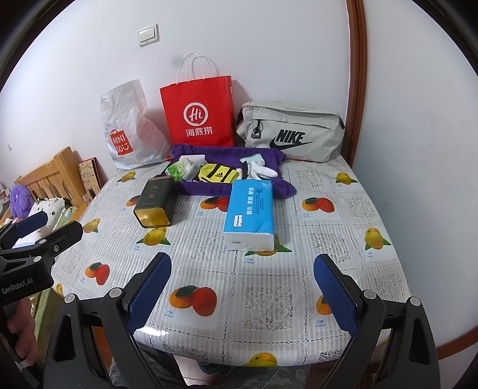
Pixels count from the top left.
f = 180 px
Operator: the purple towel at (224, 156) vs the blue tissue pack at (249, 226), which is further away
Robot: The purple towel
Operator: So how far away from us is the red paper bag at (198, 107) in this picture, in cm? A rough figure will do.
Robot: Around 53 cm
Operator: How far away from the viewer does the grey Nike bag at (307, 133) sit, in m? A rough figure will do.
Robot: Around 0.54 m
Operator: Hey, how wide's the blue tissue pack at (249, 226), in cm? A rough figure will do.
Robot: Around 8 cm
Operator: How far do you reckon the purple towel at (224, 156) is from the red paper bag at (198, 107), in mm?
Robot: Around 193 mm
